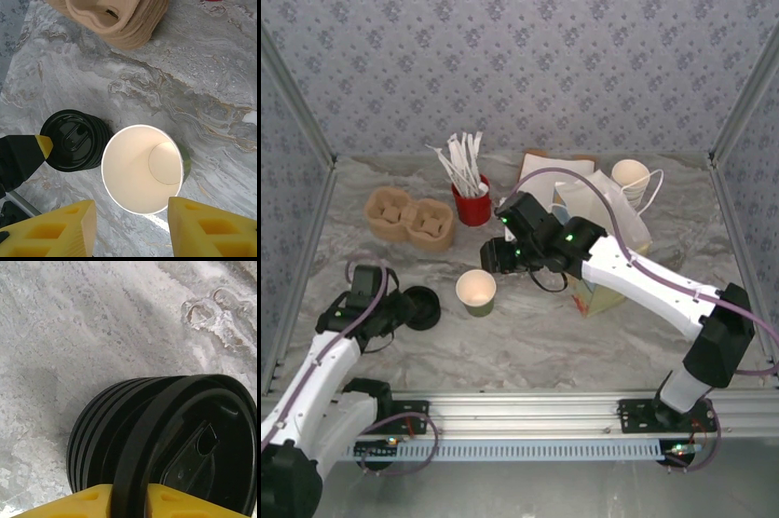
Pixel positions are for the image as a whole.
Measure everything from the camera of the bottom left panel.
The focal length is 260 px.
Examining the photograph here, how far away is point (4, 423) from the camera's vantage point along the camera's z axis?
0.466ft

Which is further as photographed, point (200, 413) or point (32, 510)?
point (200, 413)

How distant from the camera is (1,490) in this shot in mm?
142

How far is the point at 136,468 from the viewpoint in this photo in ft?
0.258

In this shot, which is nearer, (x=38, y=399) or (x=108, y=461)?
(x=108, y=461)

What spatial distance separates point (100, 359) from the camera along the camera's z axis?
161 mm

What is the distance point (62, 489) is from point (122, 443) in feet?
0.234

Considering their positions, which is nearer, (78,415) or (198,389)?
(198,389)

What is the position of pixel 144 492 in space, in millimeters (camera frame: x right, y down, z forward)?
(5, 32, 79)

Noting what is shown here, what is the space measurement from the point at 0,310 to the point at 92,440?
0.090 m

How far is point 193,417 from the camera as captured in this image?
0.387 feet

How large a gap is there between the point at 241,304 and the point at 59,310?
135 millimetres

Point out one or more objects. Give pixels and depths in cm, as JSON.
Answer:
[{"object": "top lid", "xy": [196, 459], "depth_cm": 12.3}]

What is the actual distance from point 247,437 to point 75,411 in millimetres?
94

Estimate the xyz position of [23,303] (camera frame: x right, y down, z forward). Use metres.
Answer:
(-0.058, -0.048, 0.146)

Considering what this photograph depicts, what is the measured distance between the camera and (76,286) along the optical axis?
6.14 inches

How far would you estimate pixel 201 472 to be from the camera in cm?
12.8

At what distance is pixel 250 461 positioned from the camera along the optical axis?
125 millimetres
